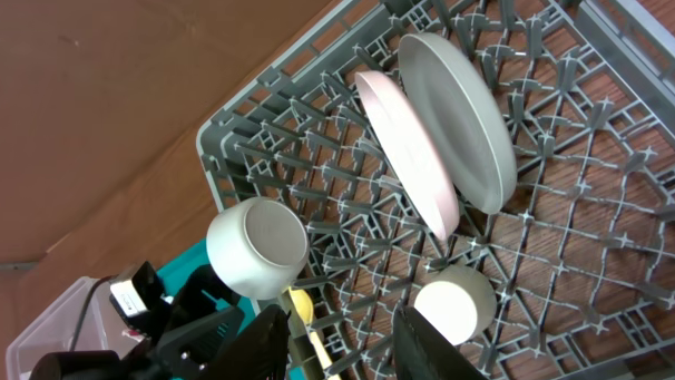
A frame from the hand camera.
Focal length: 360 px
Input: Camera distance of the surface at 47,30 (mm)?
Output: 435 mm
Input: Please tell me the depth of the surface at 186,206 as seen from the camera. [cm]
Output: 67.5 cm
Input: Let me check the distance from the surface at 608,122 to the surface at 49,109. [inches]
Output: 28.6 in
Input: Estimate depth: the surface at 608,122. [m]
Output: 0.367 m
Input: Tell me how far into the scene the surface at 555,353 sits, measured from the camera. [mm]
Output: 367 mm
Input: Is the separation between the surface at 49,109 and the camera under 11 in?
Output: no
